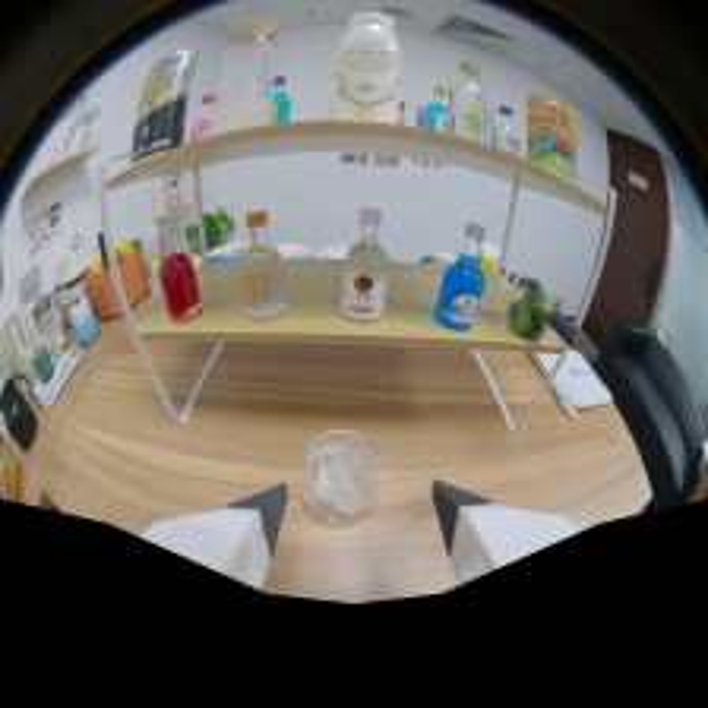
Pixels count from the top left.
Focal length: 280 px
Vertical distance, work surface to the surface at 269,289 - 0.19 m
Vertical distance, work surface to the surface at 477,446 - 0.00 m
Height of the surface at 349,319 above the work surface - 0.16 m
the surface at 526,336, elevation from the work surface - 0.17 m
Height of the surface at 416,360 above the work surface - 0.00 m
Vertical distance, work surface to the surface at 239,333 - 0.16 m
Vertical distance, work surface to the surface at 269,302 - 0.18 m
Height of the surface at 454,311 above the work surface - 0.18 m
